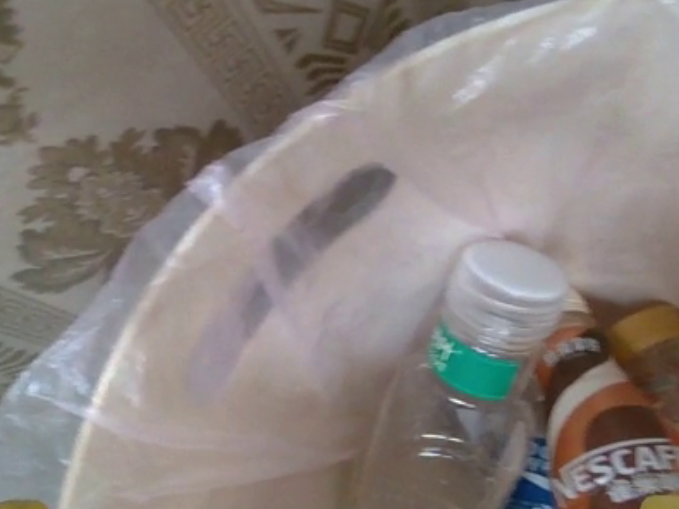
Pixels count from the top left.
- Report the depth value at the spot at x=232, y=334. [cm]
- Close to 19.3 centimeters.
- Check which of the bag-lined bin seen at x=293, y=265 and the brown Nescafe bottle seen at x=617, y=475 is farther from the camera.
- The brown Nescafe bottle is the more distant one.
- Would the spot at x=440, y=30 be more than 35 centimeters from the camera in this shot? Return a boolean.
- false
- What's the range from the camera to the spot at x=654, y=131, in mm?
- It's about 189 millimeters away.
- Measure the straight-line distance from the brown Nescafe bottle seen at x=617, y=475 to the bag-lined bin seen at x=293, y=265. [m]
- I'd say 0.141 meters.
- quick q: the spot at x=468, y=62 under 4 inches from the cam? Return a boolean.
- false
